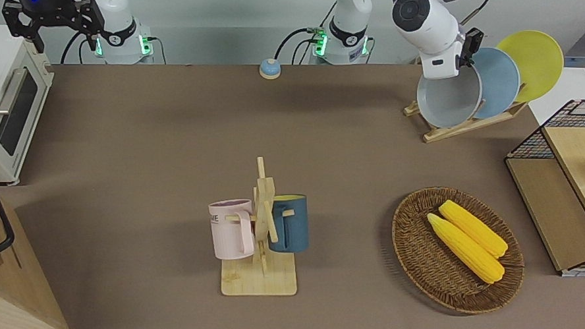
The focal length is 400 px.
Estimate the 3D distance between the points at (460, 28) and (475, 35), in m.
0.124
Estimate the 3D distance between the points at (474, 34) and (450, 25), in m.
0.183
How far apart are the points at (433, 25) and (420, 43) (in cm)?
5.4
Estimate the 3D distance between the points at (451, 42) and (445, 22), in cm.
7.0
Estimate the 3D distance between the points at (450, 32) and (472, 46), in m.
0.199
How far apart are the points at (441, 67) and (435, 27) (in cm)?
12.3
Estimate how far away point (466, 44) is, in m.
0.867
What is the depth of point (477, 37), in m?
0.911
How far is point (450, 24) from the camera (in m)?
0.775
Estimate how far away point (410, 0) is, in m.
0.744
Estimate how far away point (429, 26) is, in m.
0.740
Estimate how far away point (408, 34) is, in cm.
76.8
